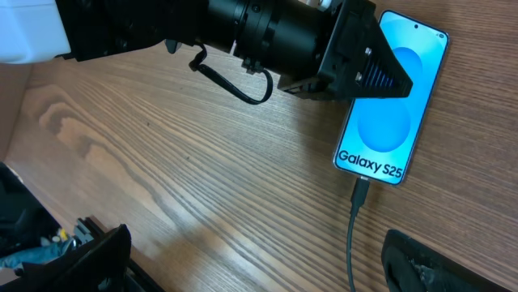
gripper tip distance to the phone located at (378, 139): 0.181 meters
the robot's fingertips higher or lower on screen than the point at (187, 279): higher
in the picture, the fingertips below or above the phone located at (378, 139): below
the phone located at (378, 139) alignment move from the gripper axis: 0.108 meters to the right, then 0.021 meters down
